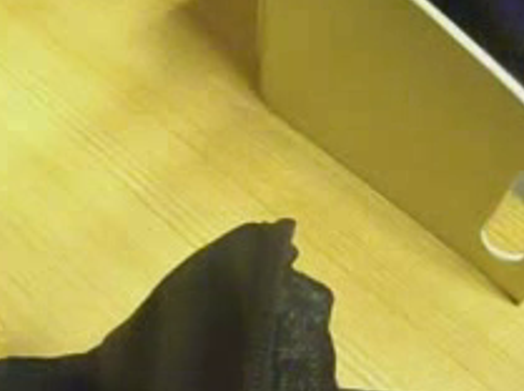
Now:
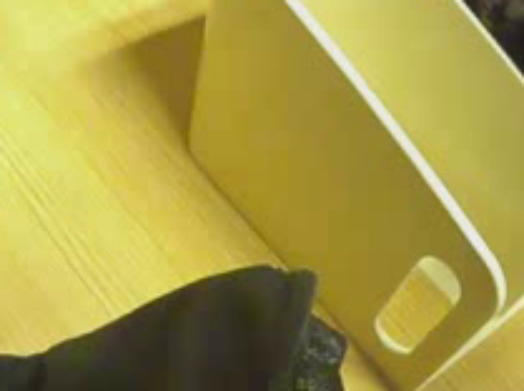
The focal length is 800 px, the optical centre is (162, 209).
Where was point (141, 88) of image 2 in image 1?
[201, 46]
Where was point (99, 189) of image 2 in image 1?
[186, 155]
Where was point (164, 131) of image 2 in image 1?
[234, 84]
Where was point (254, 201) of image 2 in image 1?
[336, 137]
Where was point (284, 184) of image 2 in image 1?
[362, 114]
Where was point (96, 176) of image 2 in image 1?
[184, 144]
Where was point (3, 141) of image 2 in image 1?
[84, 126]
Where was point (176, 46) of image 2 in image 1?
out of view
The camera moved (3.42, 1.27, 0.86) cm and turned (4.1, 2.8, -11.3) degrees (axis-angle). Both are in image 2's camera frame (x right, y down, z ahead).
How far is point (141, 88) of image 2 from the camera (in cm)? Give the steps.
Same point in image 1: (201, 46)
Lens distortion: too large to triangulate
Depth ≈ 52.0 cm
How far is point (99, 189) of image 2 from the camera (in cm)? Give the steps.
Same point in image 1: (186, 155)
Lens distortion: too large to triangulate
Depth ≈ 47.0 cm
